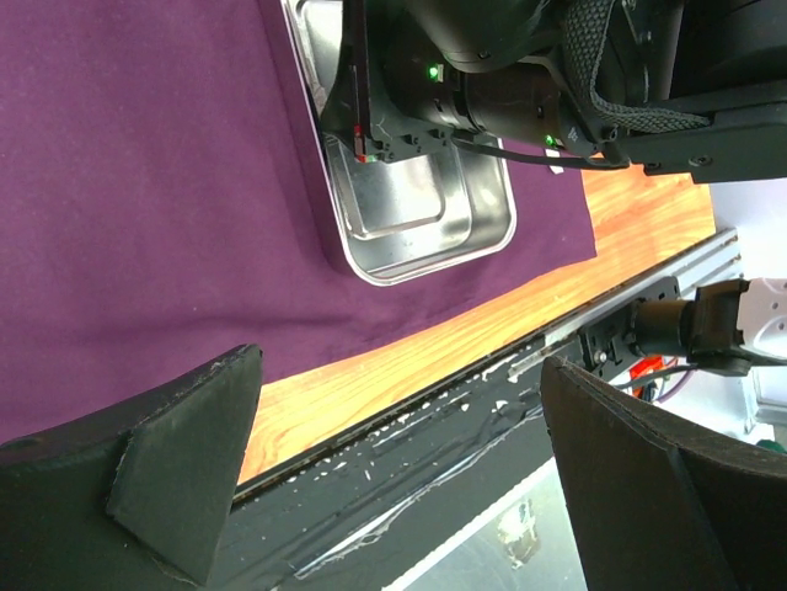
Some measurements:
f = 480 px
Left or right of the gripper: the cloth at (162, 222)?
left
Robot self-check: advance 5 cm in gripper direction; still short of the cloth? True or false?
true
